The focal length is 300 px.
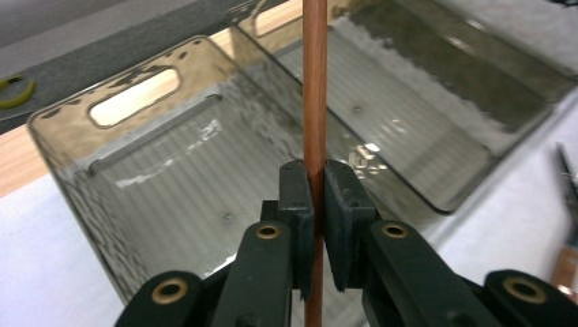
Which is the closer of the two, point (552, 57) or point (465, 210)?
point (465, 210)

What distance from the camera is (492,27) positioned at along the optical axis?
1.330 ft

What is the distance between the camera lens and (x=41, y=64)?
4.201ft

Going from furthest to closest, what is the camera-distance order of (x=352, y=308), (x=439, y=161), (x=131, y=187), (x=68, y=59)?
(x=68, y=59) → (x=439, y=161) → (x=131, y=187) → (x=352, y=308)

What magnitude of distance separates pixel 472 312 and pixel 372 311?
2.8 centimetres

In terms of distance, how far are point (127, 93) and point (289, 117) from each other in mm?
155

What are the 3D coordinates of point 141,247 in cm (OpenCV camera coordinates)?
(-12.3, 7.0, 24.5)

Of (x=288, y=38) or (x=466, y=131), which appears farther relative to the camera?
(x=288, y=38)

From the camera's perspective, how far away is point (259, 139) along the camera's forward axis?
30.0 cm

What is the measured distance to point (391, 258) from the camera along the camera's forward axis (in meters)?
0.06

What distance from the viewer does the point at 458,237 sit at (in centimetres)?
26.1

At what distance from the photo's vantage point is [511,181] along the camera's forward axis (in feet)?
0.95

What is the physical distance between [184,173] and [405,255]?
9.86 inches

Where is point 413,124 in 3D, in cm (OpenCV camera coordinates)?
(13.4, -4.2, 31.8)

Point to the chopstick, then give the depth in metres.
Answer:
(314,82), 0.082 metres

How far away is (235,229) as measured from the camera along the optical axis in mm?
255

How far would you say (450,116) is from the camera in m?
0.32

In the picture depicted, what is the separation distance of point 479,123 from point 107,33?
1.65 m
